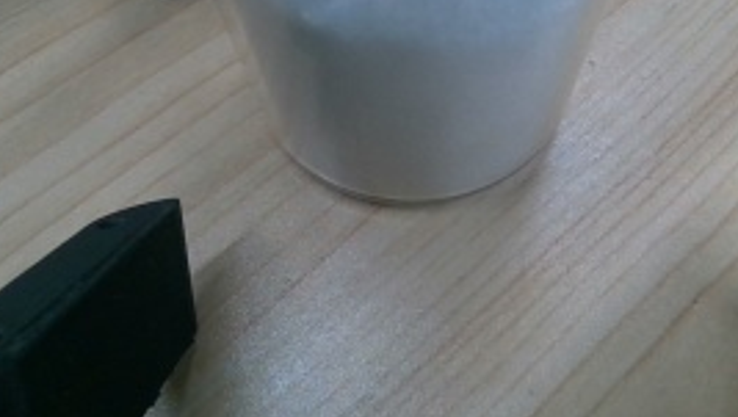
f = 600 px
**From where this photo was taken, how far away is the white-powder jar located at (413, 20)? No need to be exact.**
Depth: 84 mm.

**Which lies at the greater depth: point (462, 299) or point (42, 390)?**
Point (462, 299), I'd say.

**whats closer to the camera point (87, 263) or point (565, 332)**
Point (87, 263).

